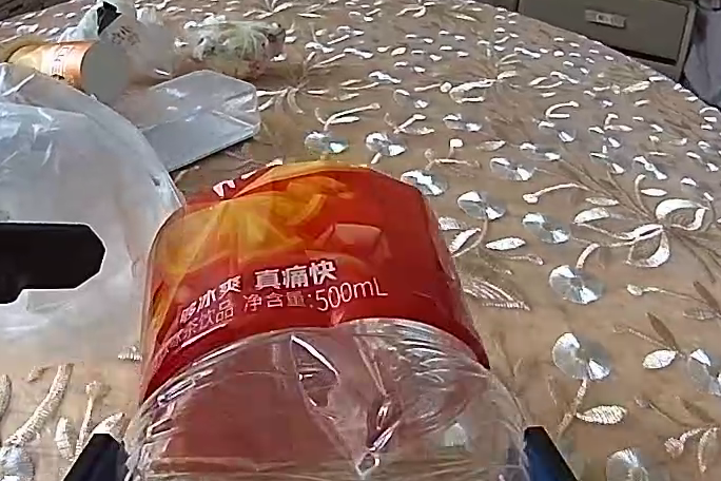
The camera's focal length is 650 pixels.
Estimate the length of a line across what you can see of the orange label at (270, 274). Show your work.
Physical size ~ 6.4 cm
Endpoints: (149, 286), (448, 257)
Apparent size = sqrt((448 - 149)**2 + (286 - 257)**2) = 300 px
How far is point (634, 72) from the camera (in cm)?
49.7
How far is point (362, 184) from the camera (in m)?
0.142
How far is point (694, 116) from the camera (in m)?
0.433
